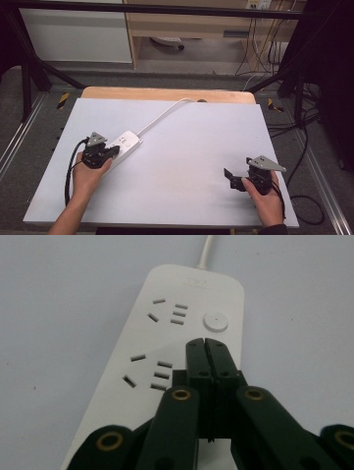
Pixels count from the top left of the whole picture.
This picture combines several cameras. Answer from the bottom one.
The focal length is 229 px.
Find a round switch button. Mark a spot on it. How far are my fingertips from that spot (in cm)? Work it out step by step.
Where the fingertips would meet: at (200, 360), depth ≈ 11.4 cm
Round switch button: at (216, 320), depth ≈ 13.6 cm
Ahead = object depth - fingertip depth = 13.6 - 11.4 = 2.2 cm
Right of the fingertips ≈ 1.1 cm
Down from the fingertips ≈ -2.2 cm
Distance = √(ahead² + right² + down²) = √(2.2² + 1.1² + (-2.2)²) = 3.3 cm
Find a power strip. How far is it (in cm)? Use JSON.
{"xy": [168, 345], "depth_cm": 12.5}
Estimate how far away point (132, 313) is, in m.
0.136
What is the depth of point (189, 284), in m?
0.153
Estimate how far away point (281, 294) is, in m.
0.202
